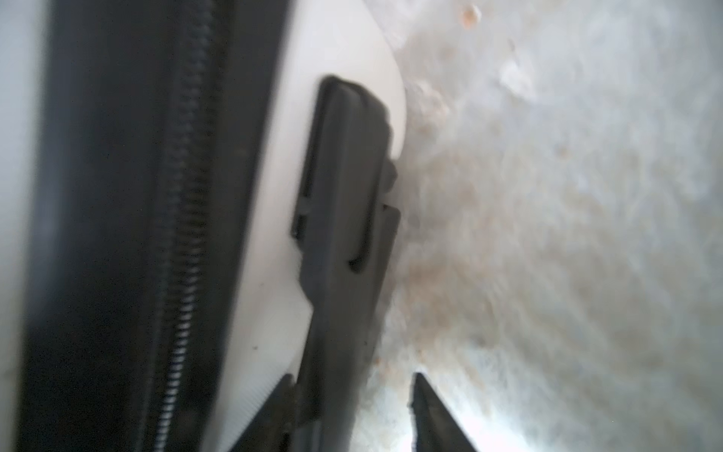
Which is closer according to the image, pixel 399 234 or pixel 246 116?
pixel 246 116

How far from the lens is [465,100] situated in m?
0.127

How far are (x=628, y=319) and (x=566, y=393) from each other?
0.107ft

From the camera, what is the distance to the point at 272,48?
0.214 feet

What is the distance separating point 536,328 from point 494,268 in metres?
0.026

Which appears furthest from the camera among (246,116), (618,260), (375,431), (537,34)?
(375,431)

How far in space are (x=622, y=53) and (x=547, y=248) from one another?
0.068 meters

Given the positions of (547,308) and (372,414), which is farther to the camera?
(372,414)

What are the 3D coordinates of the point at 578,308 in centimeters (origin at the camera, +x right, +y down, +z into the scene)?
(8.0, 2.9, 9.7)

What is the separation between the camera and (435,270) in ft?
0.418

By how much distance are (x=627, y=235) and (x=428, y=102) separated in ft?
0.313

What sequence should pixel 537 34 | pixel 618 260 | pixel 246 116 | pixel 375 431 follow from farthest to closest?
pixel 375 431 > pixel 537 34 > pixel 618 260 > pixel 246 116

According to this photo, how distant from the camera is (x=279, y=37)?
0.066 metres

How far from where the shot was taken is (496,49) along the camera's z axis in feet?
0.400

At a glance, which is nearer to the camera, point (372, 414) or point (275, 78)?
point (275, 78)

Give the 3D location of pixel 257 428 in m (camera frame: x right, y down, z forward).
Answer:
(-0.027, 0.049, 0.062)

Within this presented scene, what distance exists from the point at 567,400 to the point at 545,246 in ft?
0.178

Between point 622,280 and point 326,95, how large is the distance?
11.4 centimetres

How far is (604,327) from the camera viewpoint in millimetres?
93

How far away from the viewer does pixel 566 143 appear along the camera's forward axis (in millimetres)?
104

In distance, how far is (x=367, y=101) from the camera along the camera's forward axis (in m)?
0.079

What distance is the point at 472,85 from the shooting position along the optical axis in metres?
0.126

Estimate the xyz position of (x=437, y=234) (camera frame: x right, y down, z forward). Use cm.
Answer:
(3.7, 0.5, 12.9)
